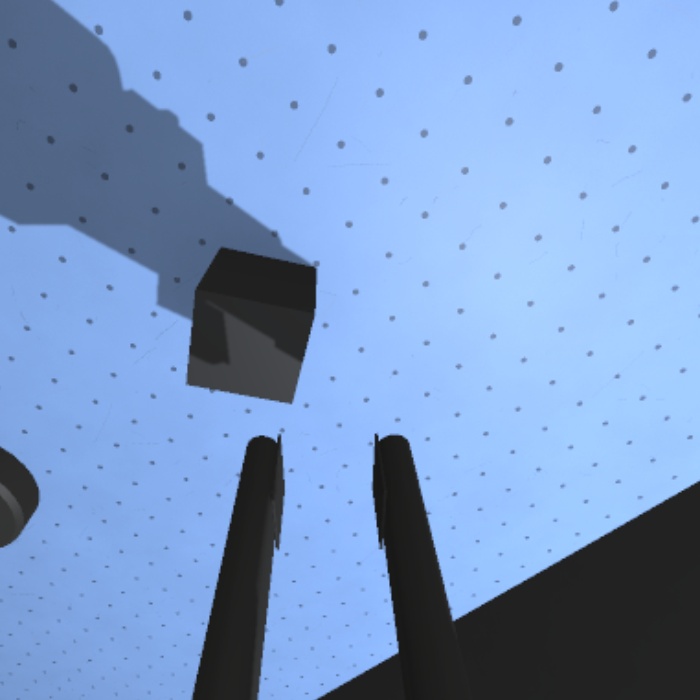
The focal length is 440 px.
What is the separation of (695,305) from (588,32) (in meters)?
0.14

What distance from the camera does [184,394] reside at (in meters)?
0.23

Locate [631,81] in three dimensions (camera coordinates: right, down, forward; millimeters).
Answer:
(104, -101, 163)

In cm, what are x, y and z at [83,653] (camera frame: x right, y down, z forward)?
(-23.2, 26.0, 38.2)

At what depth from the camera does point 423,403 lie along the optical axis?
0.24m

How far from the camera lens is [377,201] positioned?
7.16 inches

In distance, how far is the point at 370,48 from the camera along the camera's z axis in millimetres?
151

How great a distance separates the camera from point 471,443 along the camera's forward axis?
263mm

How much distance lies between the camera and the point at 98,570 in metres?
0.32

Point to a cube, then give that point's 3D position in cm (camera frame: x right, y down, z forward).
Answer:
[252,326], at (-3.7, -1.0, 16.2)

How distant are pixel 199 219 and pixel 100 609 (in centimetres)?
33.4

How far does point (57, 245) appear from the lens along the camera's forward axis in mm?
184

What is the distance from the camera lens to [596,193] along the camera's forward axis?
7.33 inches
